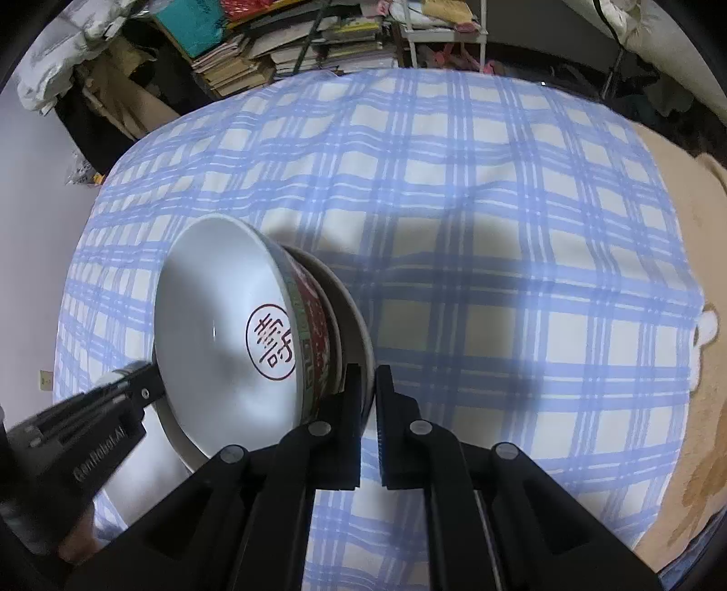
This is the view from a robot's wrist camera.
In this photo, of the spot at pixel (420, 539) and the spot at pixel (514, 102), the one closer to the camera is the spot at pixel (420, 539).
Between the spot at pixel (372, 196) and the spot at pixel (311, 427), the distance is 15.2 cm.
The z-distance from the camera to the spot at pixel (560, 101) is 17.4 cm.
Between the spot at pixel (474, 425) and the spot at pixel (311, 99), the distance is 30.5 cm.
